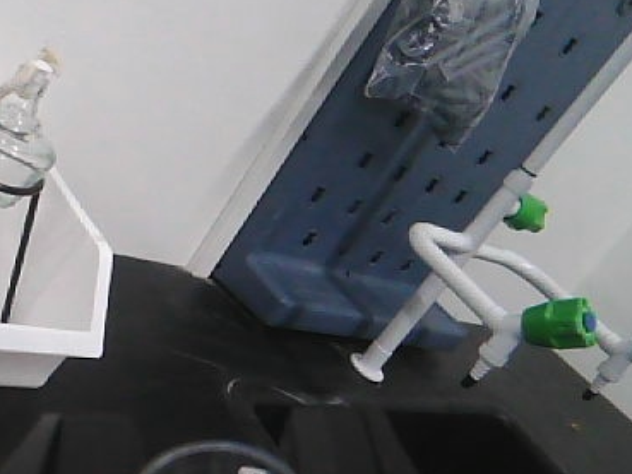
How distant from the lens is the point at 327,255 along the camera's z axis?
1034mm

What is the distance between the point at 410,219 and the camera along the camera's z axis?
1.086 metres

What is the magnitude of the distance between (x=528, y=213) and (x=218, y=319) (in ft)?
1.135

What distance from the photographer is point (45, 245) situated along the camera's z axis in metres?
0.618

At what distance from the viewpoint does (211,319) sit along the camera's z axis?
0.870 m

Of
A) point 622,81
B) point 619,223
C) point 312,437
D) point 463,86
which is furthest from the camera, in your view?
point 619,223

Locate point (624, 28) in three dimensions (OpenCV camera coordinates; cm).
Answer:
(36.5, -25.0, 108.1)

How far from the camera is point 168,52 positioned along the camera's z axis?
0.752 meters

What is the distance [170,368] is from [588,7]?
63.9 centimetres

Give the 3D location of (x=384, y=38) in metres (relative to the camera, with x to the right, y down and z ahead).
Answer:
(0.066, -0.194, 0.849)

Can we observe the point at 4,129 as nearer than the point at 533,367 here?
Yes

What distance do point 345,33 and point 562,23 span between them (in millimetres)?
294

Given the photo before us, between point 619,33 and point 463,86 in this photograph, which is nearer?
point 463,86

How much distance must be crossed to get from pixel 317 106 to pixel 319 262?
226mm

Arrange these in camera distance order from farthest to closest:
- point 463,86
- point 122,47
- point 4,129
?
point 463,86 → point 122,47 → point 4,129

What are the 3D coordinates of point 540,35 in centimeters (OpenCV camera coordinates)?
(24.8, -22.6, 99.6)

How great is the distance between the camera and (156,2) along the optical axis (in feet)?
2.344

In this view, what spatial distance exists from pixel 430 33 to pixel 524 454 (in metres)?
0.570

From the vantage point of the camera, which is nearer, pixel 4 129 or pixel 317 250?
pixel 4 129

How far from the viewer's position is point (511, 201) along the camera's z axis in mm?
915

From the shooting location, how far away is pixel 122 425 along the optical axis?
108 mm

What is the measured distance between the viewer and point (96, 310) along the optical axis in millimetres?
580

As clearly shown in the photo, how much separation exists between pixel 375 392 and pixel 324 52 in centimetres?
38.2
